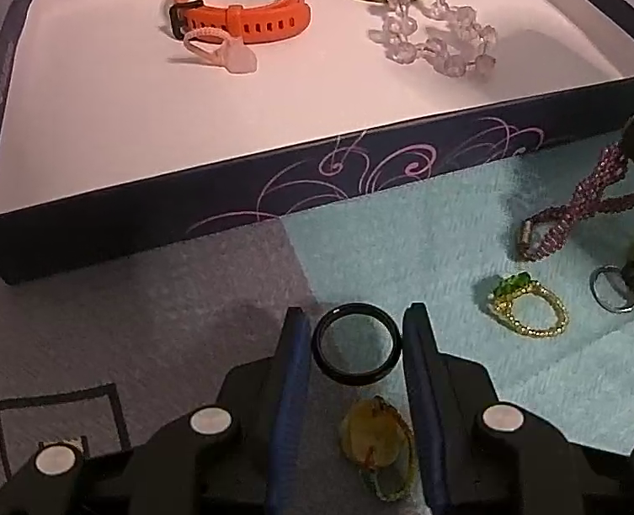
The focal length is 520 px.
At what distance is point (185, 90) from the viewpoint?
0.659ft

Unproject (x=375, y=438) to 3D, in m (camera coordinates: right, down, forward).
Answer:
(0.014, 0.045, 0.122)

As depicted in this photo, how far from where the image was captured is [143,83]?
203mm

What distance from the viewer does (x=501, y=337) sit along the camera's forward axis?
0.145m

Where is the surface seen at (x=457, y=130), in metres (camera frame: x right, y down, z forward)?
(0.045, -0.041, 0.159)

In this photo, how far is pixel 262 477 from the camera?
0.246 feet

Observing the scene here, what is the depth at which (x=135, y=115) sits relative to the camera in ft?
0.631

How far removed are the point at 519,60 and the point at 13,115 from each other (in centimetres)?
23.2

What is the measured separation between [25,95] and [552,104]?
0.716ft

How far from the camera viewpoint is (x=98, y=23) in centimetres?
23.2

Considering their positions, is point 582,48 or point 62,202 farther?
point 582,48

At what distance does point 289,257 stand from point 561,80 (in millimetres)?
157

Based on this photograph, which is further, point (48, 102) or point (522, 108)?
point (48, 102)

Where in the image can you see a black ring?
(357, 341)

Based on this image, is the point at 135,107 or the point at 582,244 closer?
the point at 582,244

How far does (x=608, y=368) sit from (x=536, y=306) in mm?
30

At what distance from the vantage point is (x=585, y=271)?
0.156 meters

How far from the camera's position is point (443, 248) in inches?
6.39

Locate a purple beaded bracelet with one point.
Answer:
(567,211)
